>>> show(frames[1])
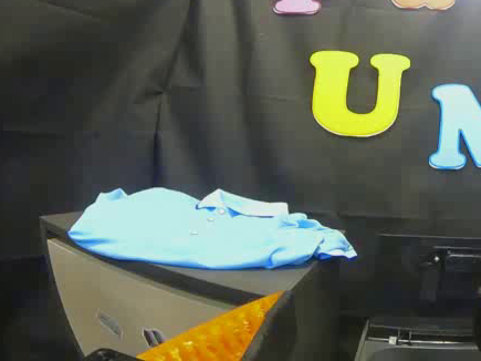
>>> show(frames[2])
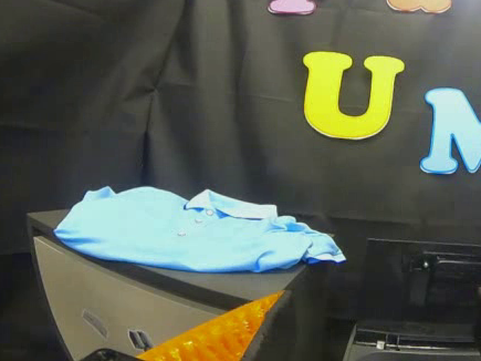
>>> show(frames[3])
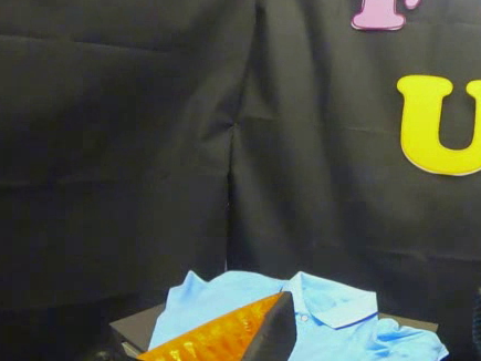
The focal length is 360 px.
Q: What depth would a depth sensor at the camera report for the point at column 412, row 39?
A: The point at column 412, row 39 sits about 33.1 inches away.
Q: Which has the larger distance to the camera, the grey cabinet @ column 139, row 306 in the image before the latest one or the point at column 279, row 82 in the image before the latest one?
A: It would be the point at column 279, row 82 in the image before the latest one.
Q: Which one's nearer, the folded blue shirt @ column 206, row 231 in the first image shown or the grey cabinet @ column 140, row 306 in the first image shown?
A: The grey cabinet sits closer.
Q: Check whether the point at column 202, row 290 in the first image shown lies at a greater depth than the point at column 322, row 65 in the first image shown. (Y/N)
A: N.
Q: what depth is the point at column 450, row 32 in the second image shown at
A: Roughly 35.6 inches from the viewpoint.
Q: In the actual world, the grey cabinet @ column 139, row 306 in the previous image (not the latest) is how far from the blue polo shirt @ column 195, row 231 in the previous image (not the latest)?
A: Around 6.0 inches, point to point.
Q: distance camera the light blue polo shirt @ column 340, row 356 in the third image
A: The depth is 14.5 inches.
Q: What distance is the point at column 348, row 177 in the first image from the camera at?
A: Looks like 41.0 inches.
